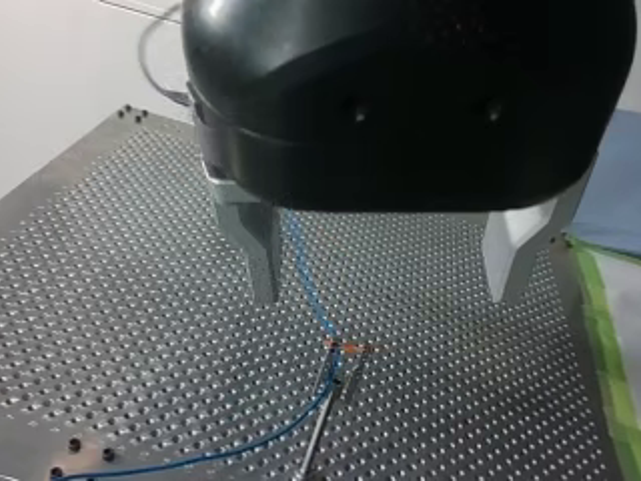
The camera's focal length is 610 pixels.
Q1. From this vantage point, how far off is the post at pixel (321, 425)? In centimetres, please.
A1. about 57cm

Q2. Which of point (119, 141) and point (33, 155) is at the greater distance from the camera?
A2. point (33, 155)

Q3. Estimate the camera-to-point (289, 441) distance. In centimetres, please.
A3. about 58cm

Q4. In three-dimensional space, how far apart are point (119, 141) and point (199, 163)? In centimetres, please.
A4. about 13cm

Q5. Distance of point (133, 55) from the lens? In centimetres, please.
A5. about 154cm

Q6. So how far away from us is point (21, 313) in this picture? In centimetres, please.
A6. about 63cm

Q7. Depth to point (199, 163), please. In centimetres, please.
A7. about 98cm

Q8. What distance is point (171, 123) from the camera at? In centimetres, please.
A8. about 108cm

